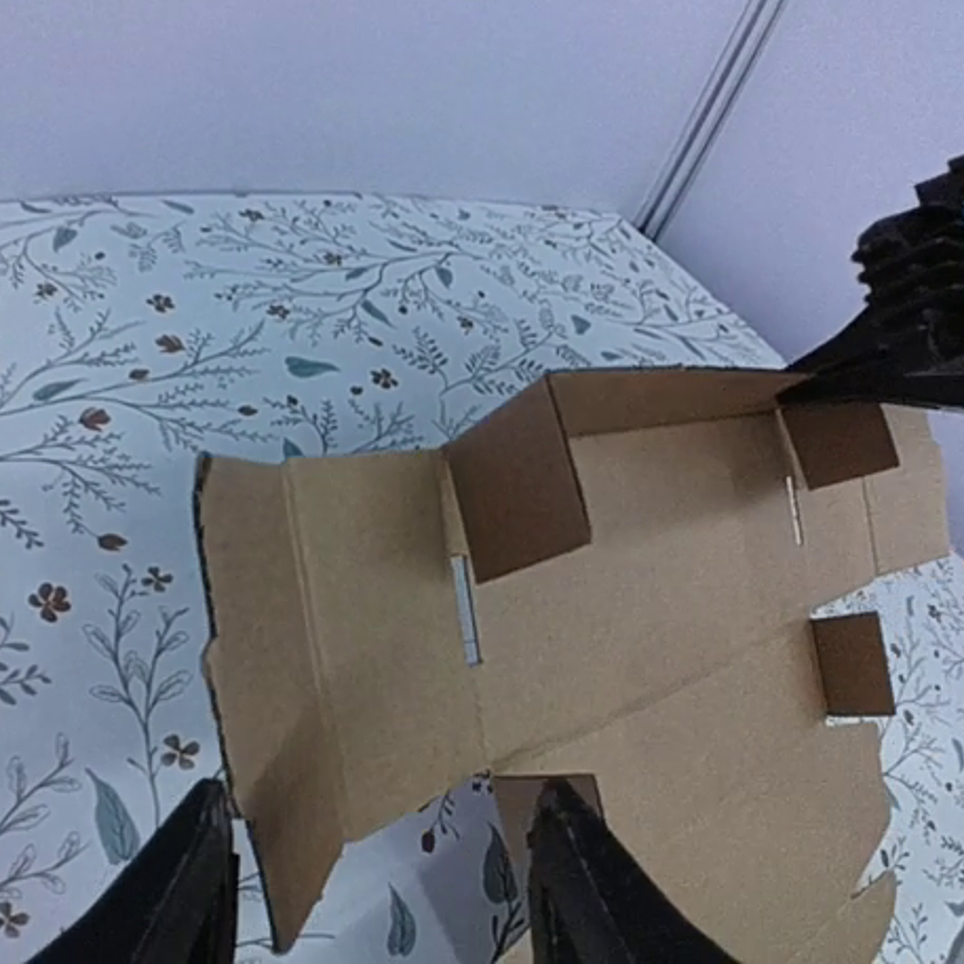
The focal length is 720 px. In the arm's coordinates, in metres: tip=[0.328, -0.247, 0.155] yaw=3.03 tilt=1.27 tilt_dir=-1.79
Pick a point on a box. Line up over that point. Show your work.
Box: at (638, 532)
Going straight down, the gripper lands at: (314, 877)
Gap right in the image: about 0.101 m
Gap up in the image: about 0.112 m
Image right, in the arm's axes = (cos(yaw), sin(yaw)) = (cos(3.03), sin(3.03)) = (-0.994, 0.111)
Image up, in the arm's axes = (-sin(yaw), cos(yaw)) = (-0.111, -0.994)
Move = gap right * image right + gap up * image up = 0.101 * (-0.994, 0.111) + 0.112 * (-0.111, -0.994) = (-0.113, -0.100) m
Target = tip + move = (0.328, -0.247) + (-0.113, -0.100) = (0.215, -0.347) m
Length of the move = sqrt((-0.113)^2 + (-0.100)^2) = 0.151 m
Lined up already (within 0.02 m)? 0.151 >= 0.02, so no
